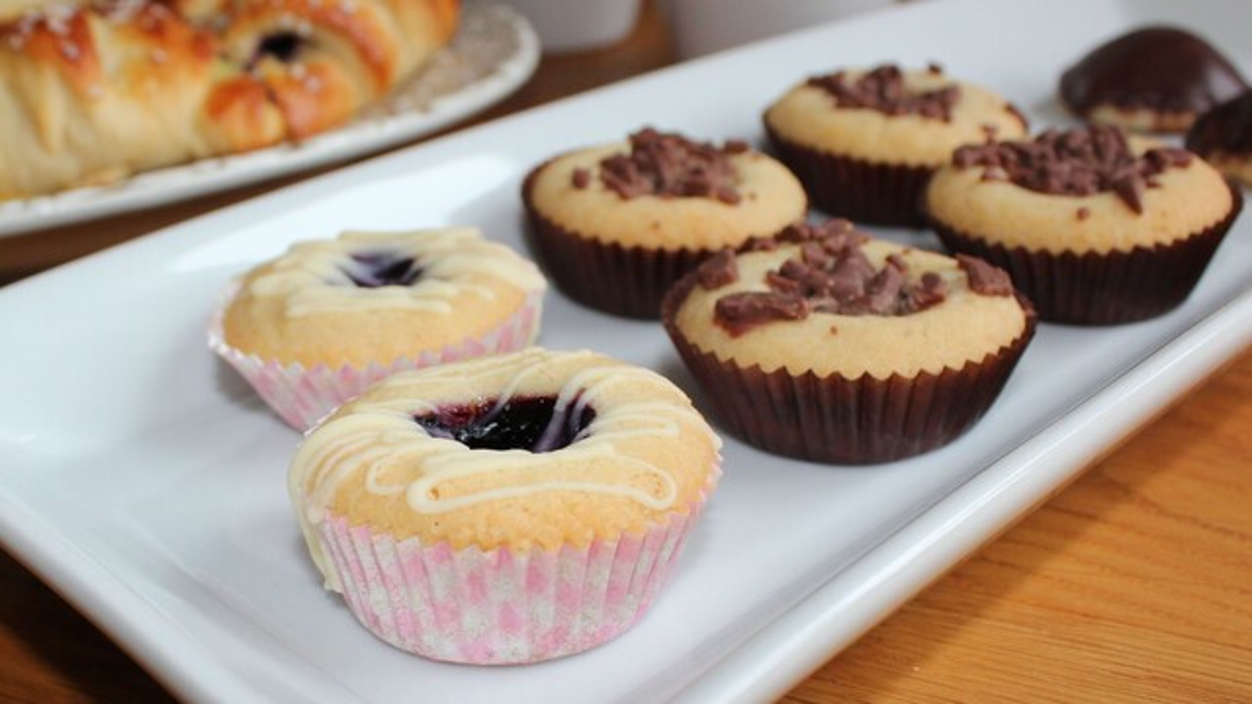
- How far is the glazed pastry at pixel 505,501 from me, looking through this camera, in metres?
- 0.342 m
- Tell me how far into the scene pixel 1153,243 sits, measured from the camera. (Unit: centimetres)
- 44.4 cm
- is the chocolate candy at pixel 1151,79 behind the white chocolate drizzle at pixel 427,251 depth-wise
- yes
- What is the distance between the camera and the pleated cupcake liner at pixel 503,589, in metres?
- 0.347 m
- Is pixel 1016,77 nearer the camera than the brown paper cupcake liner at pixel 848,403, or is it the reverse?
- the brown paper cupcake liner at pixel 848,403
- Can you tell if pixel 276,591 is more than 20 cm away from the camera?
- yes
